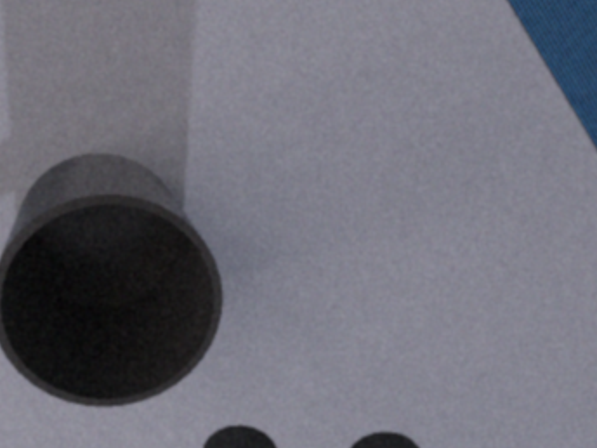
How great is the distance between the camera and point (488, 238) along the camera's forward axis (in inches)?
13.31

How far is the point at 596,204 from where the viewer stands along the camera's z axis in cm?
35.5

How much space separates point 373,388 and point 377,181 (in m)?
0.117

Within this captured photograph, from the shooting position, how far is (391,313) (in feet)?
1.083

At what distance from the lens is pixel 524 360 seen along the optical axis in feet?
1.212

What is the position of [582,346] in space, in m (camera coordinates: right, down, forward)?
(0.171, 0.076, 0.381)

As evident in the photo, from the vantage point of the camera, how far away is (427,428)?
359 mm

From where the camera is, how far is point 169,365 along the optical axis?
209mm

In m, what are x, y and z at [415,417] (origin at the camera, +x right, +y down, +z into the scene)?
(0.069, 0.114, 0.354)

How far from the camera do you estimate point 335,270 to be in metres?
0.313

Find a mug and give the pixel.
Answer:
(89, 289)

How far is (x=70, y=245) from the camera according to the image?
0.261 meters
